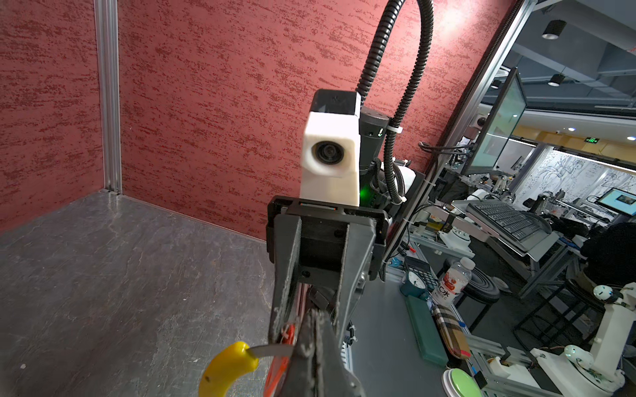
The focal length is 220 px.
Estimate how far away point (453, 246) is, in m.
1.23
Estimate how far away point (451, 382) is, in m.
0.55
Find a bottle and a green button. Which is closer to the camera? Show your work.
Bottle: at (455, 279), depth ≈ 74.4 cm
Green button: at (464, 383), depth ≈ 55.0 cm
Compare the depths: 55.0 < 74.4
Closer: green button
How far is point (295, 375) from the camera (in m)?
0.06
